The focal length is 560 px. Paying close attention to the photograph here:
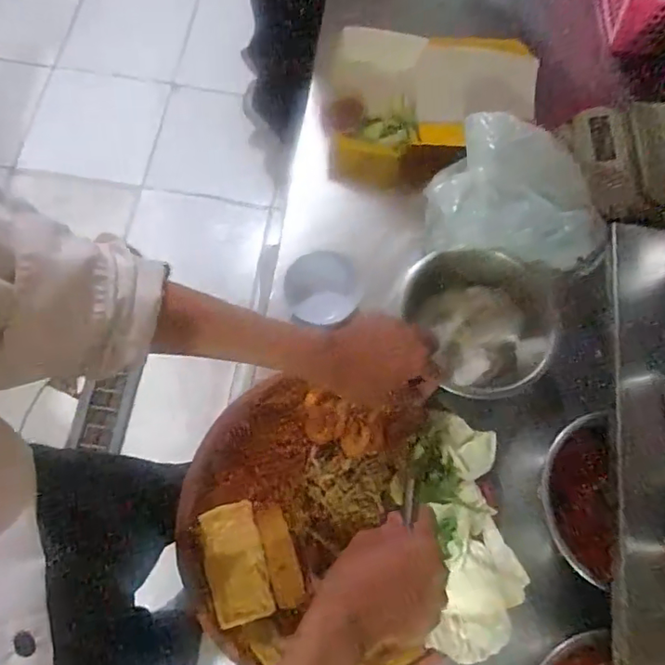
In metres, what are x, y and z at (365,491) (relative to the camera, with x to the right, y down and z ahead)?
(0.035, 0.170, 0.596)

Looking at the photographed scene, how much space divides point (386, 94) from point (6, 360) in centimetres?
71.1

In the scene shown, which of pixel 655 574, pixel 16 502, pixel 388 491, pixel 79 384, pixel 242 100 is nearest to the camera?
pixel 16 502

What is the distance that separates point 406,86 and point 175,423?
107.2cm

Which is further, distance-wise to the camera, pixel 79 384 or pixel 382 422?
pixel 79 384

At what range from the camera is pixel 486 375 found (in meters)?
0.65

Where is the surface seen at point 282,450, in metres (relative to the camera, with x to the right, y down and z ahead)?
(-0.055, 0.130, 0.615)

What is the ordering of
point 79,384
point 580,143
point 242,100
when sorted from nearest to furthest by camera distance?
point 580,143 → point 79,384 → point 242,100

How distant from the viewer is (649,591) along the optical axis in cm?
50.4

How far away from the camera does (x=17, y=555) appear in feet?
1.02

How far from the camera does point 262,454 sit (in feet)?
2.02

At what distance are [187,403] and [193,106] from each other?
1.04m

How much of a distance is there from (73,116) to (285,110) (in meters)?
0.78

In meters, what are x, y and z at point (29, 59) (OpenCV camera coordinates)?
(-1.053, -0.946, 1.940)

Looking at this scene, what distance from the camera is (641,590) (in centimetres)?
50.9

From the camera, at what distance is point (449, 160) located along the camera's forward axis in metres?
0.71

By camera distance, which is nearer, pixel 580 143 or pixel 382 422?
pixel 382 422

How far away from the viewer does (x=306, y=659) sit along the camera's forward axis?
1.278ft

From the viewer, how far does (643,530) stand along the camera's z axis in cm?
53.2

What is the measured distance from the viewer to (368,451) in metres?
0.61

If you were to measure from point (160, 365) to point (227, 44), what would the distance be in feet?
3.93

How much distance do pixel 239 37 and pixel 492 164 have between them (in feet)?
5.47
